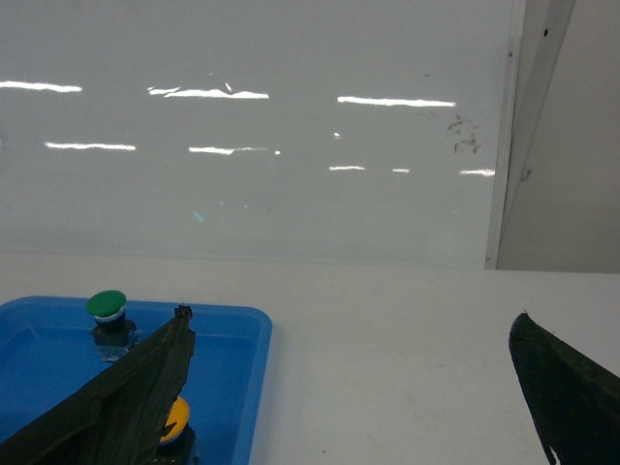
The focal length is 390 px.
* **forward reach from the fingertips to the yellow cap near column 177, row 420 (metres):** 0.10
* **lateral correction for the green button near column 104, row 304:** left
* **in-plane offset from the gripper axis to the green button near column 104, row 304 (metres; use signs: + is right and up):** -0.23, -0.18
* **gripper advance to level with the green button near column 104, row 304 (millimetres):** 229
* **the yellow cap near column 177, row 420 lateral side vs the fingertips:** left
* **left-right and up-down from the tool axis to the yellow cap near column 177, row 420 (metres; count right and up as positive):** -0.11, -0.19
